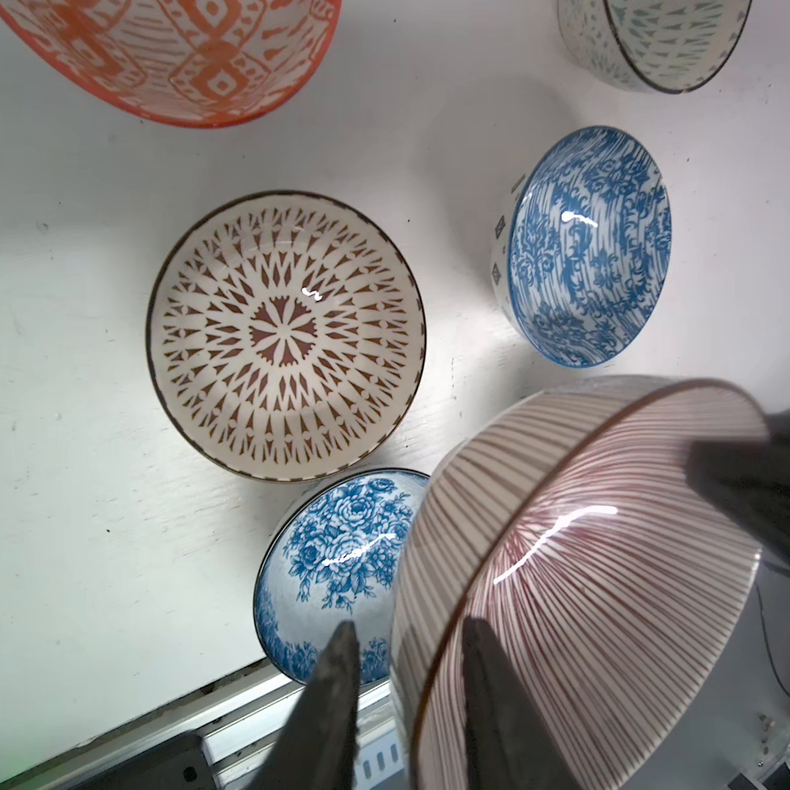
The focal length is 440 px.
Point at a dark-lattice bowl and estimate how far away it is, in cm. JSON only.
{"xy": [286, 336], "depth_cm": 22.3}
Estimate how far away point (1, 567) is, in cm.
20.6
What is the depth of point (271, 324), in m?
0.22
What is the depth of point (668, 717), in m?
0.13
